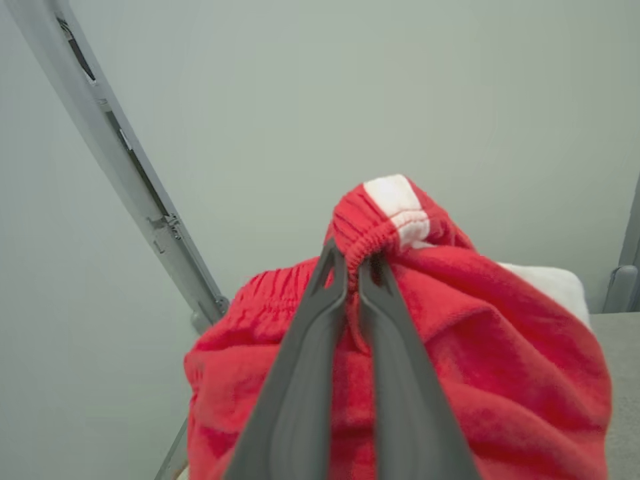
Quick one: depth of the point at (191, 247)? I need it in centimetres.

81.0

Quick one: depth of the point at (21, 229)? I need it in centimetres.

51.8

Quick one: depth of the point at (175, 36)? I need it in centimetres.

55.6

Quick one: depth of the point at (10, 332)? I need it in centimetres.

49.6

